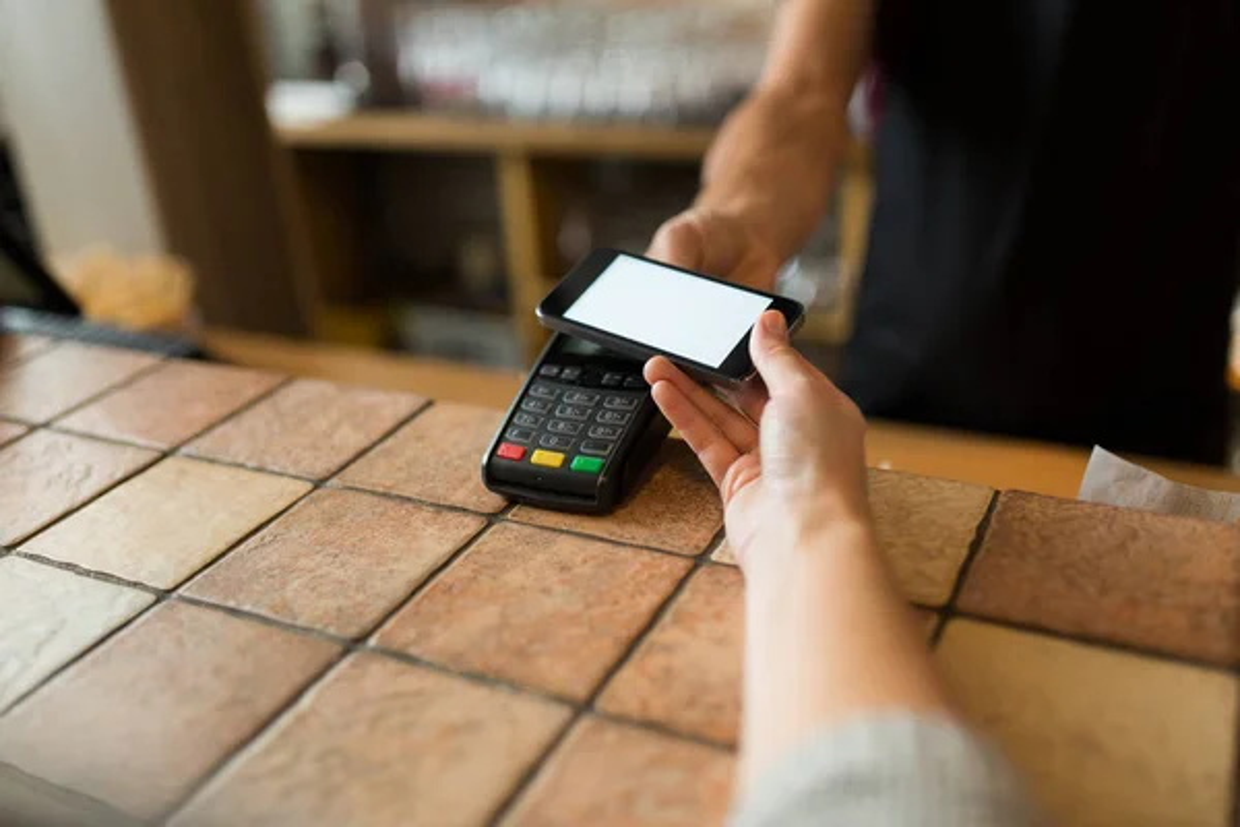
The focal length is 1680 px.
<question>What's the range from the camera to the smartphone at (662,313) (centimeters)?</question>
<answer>The camera is 94.1 centimeters from the smartphone at (662,313).</answer>
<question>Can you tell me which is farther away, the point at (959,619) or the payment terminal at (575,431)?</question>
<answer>The farther one is the payment terminal at (575,431).</answer>
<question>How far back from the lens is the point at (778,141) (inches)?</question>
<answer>Depth: 52.1 inches.</answer>
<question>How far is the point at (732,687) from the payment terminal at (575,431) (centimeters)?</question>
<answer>I get 20.5 centimeters.</answer>
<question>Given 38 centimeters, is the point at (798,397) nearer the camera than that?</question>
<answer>no</answer>
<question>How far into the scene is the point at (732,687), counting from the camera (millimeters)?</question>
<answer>Looks like 756 millimeters.</answer>
